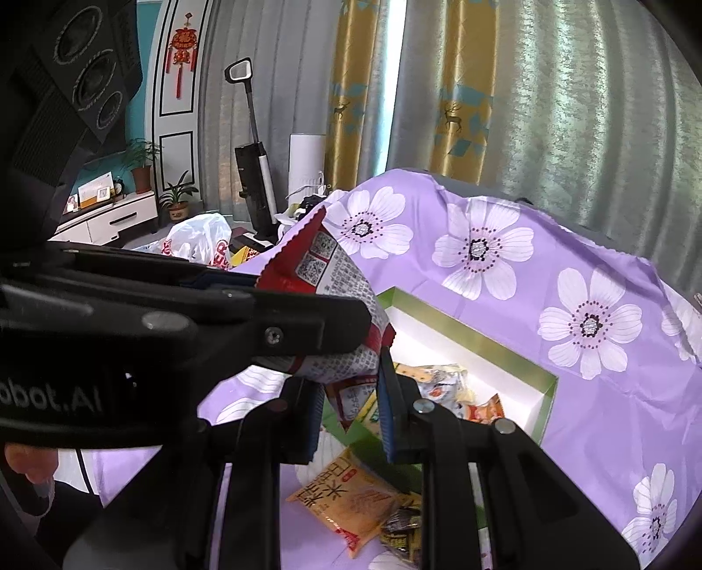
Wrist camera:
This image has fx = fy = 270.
the spot at <524, 192> distance to camera	30.3 inches
farther from camera (the spot at <388, 502> vs the spot at <324, 464>)	the spot at <324, 464>
camera range to the spot at <482, 261>	20.4 inches
distant one of the spot at <314, 482>, the spot at <568, 345>	the spot at <568, 345>
Distance (the spot at <524, 192>, the spot at <482, 261>)	19.9 inches
estimated depth of the spot at <381, 485>	7.5 inches
range the spot at <381, 485> to the spot at <388, 502>	0.7 inches
